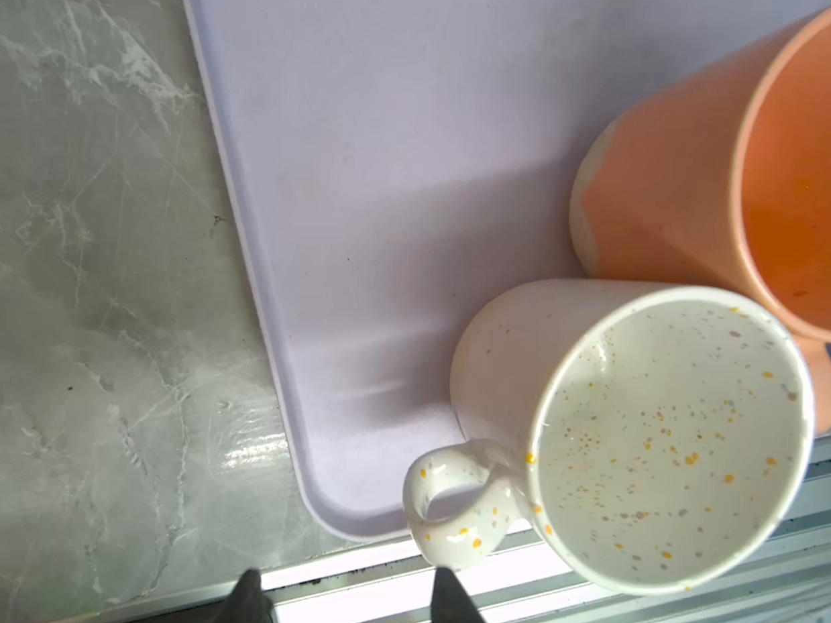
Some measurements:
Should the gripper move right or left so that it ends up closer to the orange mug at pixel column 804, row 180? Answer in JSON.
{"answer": "right"}
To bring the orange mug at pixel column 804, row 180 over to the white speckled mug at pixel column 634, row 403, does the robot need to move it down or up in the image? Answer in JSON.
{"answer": "down"}
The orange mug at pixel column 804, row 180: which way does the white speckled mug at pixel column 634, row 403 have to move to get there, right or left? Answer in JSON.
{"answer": "right"}
